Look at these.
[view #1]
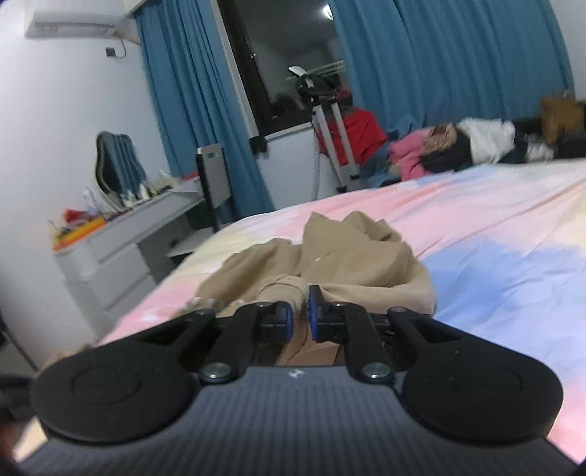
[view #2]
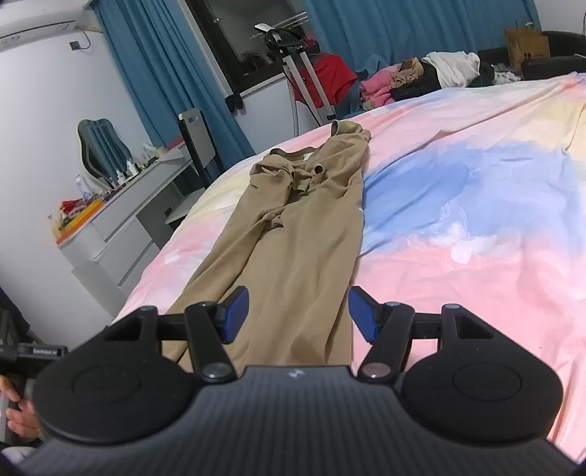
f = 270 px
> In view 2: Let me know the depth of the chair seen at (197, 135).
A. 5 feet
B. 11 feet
A
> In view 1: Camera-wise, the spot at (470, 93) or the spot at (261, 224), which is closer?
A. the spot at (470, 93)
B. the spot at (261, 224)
B
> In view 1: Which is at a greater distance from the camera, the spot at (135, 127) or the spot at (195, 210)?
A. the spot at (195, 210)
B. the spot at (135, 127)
A
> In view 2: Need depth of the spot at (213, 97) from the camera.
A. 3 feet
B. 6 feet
B
